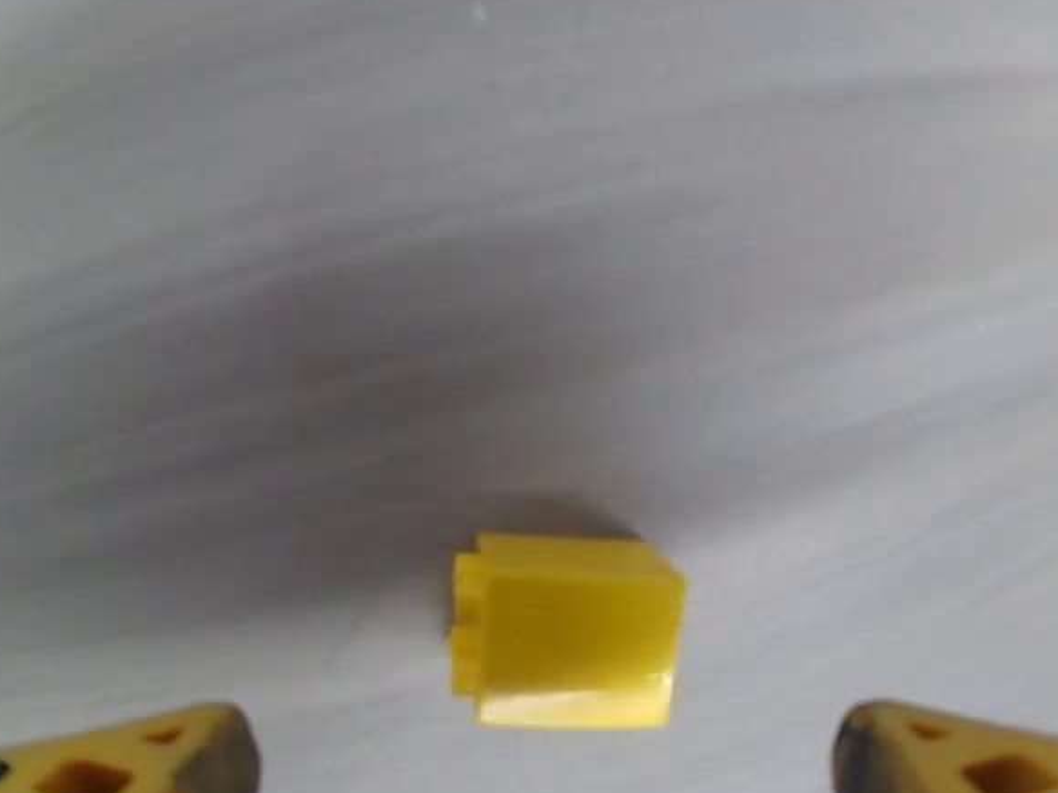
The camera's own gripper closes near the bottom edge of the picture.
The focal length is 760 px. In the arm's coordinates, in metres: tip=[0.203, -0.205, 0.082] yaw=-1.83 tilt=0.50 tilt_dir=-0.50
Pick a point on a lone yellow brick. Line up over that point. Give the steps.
Lone yellow brick: at (568, 632)
Going straight down, the gripper lands at: (511, 650)
Error right in the picture: about 0.010 m
Error up in the picture: about 0.004 m
Picture right, in the arm's axes = (cos(yaw), sin(yaw)) = (cos(-1.83), sin(-1.83)) = (-0.256, -0.967)
Picture up, in the arm's axes = (-sin(yaw), cos(yaw)) = (0.967, -0.256)
Move = error right * picture right + error up * picture up = 0.010 * (-0.256, -0.967) + 0.004 * (0.967, -0.256) = (0.001, -0.011) m
Goal = tip + move = (0.203, -0.205) + (0.001, -0.011) = (0.204, -0.216) m
Distance to move = sqrt(0.001^2 + (-0.011)^2) = 0.011 m
Lined up to begin with (within 0.02 m)? 0.011 < 0.02, so yes
